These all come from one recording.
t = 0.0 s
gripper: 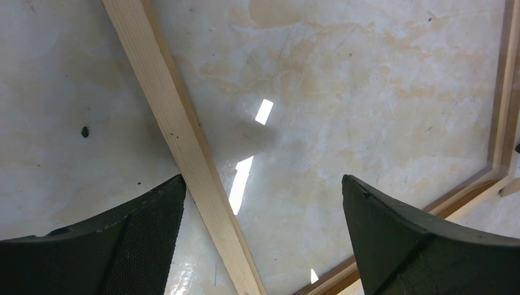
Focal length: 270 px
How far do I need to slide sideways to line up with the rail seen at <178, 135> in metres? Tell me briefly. About 0.044 m to the left, I think.
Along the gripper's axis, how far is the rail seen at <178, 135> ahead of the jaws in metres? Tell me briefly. Around 0.010 m forward.
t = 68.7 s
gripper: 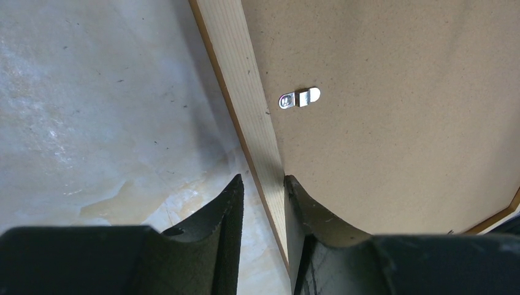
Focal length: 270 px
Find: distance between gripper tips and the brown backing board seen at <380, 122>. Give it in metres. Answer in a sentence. Distance is 0.094 m.
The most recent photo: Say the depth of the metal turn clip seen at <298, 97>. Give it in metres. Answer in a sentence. It's roughly 0.143 m from the lens.
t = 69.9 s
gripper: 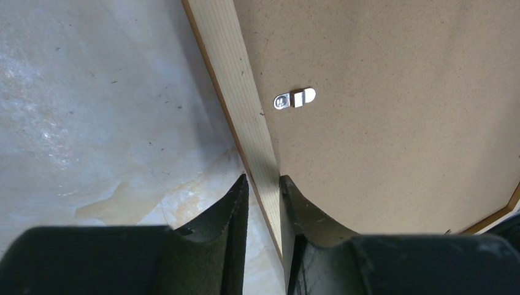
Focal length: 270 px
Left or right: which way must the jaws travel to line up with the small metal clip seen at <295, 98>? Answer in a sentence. For the small metal clip seen at <295, 98>, it's right.
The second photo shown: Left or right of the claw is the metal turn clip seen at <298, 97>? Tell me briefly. Right, that's it.
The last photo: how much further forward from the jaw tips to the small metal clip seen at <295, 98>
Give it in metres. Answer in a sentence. I'd say 0.030 m.
